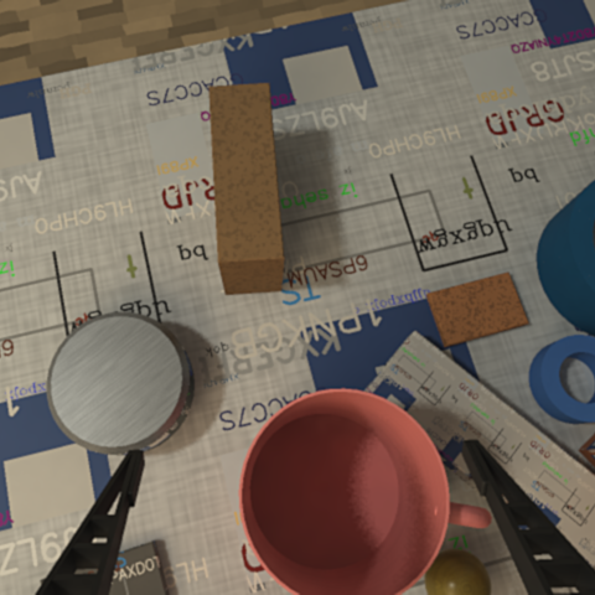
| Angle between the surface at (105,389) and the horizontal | 0° |
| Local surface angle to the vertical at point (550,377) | 90° |
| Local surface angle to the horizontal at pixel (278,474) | 0° |
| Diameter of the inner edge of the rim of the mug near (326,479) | 9.3 cm |
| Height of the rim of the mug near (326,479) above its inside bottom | 10.0 cm |
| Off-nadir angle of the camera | 16° |
